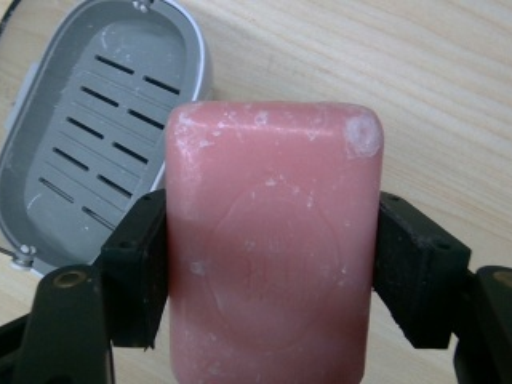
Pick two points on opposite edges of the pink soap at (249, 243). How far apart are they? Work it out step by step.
Actual size ≈ 4.8 cm
Endpoints: (170, 243), (373, 243)
Size in pixels = 373 - 170 = 203 px
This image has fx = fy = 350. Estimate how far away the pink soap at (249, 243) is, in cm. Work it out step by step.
Depth = focal length × actual size / size in pixels = 350 × 4.8 / 203 = 8.3 cm
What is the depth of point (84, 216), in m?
0.16
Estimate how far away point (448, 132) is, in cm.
18.0
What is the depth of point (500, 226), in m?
0.18
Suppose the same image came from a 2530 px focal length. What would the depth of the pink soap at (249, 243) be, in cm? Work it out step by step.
Depth = focal length × actual size / size in pixels = 2530 × 4.8 / 203 = 59.8 cm
